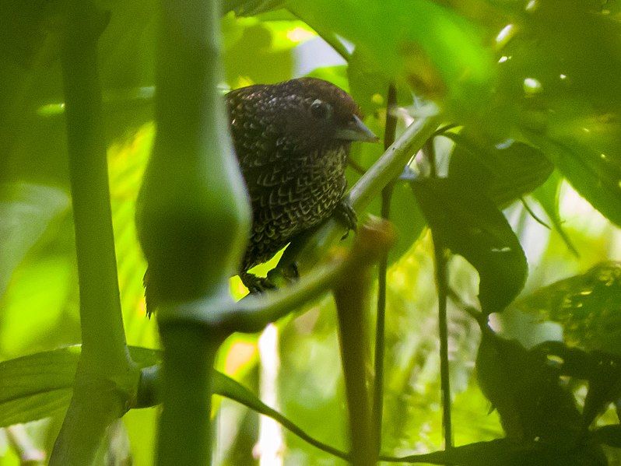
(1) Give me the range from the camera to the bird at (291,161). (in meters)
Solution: 0.378 m
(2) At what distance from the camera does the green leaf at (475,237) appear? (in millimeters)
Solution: 355 mm
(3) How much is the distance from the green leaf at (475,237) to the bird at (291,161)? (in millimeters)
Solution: 77 mm
